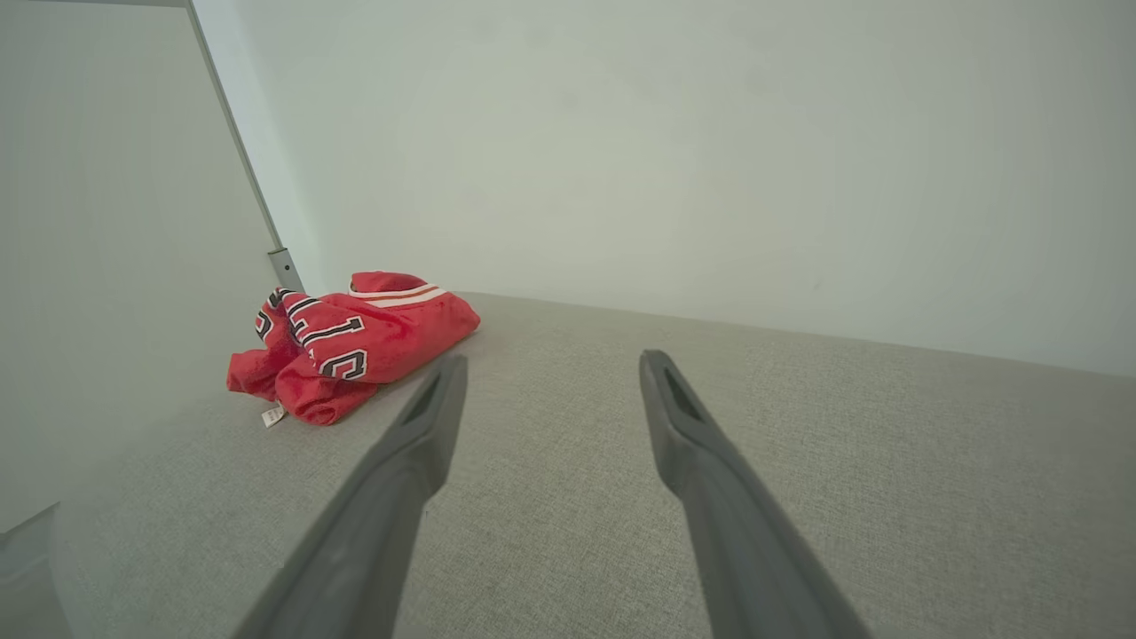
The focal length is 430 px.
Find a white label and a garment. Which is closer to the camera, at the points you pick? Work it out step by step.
White label: pixel (266, 415), depth ≈ 39.6 cm
Garment: pixel (349, 340), depth ≈ 35.6 cm
Depths: 35.6 < 39.6
Closer: garment
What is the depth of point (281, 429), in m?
0.37
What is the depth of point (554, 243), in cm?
71.4
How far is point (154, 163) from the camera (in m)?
0.85
